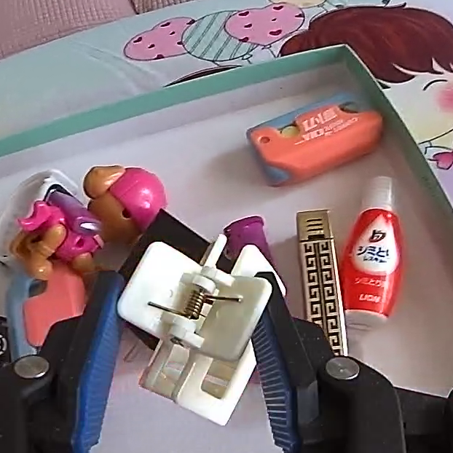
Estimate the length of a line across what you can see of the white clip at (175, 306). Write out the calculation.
Physical span ≈ 3.3 cm
Endpoints: (127, 284), (249, 341)
Span in pixels = √((249 − 127)² + (341 − 284)²) = 135 px
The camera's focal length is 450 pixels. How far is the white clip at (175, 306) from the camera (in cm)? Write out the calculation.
Depth = focal length × physical span ÷ span in pixels = 450 × 3.3 ÷ 135 = 11.0 cm
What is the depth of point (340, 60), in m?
0.26
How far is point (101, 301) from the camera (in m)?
0.10
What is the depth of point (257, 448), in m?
0.16
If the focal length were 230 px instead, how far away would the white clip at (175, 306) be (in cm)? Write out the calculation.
Depth = focal length × physical span ÷ span in pixels = 230 × 3.3 ÷ 135 = 5.6 cm
